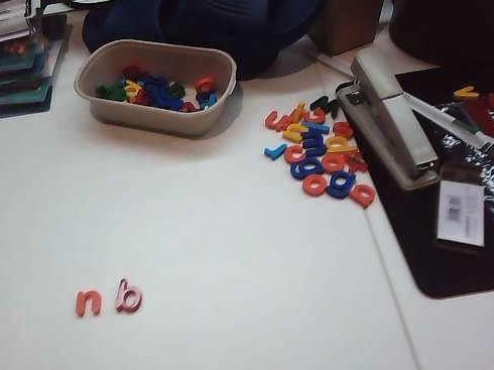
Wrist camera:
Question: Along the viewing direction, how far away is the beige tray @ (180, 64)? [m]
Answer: 0.569 m

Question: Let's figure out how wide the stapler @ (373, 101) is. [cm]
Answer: 5.4 cm

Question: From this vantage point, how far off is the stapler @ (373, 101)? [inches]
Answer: 18.7 in

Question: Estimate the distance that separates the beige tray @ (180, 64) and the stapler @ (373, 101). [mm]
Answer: 234 mm

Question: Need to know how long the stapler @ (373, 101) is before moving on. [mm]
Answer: 152 mm

